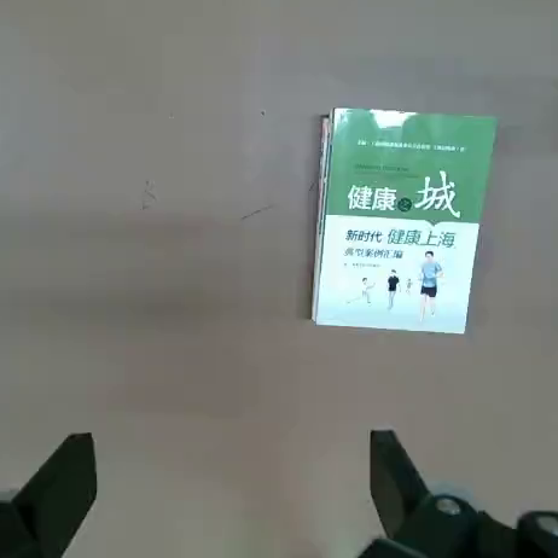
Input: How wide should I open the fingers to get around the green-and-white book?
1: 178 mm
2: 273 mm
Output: 1: 178 mm
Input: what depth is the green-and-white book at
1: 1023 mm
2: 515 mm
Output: 2: 515 mm
